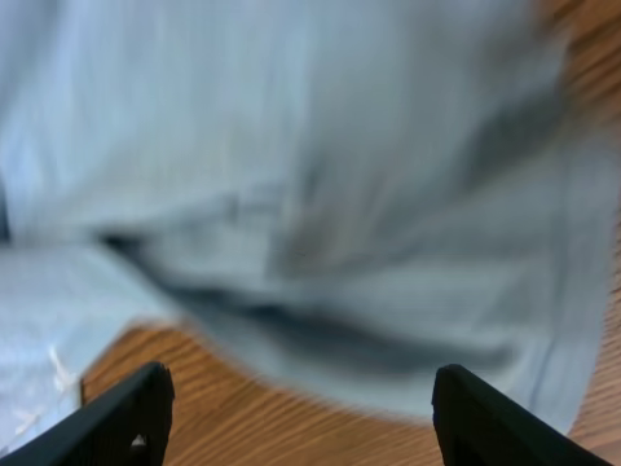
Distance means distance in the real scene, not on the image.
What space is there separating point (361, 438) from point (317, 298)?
0.08 m

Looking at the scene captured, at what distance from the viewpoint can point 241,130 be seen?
0.14m

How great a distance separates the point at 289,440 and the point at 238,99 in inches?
6.48

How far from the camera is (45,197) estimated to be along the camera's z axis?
0.17 metres

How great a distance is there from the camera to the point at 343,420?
191 mm

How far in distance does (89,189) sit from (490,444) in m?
0.16

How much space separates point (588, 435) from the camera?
160mm

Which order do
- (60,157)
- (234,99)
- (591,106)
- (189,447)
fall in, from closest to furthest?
(591,106)
(234,99)
(60,157)
(189,447)

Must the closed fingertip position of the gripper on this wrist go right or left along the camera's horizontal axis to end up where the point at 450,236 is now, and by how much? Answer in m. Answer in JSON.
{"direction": "right", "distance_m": 0.048}

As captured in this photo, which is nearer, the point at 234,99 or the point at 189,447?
the point at 234,99

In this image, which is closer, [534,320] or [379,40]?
[379,40]

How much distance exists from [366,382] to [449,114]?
0.11m

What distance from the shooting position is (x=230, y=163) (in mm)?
146

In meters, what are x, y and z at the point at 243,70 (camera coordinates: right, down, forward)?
(-0.021, -0.051, 0.130)

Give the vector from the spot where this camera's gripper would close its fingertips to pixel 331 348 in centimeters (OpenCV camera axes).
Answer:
(1.1, 1.3, 7.6)

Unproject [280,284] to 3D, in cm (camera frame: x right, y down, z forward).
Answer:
(-1.2, 2.0, 16.3)

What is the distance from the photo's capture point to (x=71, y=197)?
169mm

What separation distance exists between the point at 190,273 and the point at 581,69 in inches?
5.80

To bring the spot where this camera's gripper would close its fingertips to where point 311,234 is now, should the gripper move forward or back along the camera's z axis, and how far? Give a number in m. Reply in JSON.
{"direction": "forward", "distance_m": 0.055}

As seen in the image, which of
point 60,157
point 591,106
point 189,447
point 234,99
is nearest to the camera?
point 591,106

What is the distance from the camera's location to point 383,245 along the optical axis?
0.476ft

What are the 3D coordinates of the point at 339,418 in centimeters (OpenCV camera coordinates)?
(1.3, 8.5, 19.1)

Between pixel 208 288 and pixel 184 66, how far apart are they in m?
0.09

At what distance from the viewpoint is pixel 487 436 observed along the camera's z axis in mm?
70

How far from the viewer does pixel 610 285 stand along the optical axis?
5.22 inches

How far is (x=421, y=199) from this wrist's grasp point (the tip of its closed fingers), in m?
0.07

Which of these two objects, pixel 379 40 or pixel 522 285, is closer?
pixel 379 40
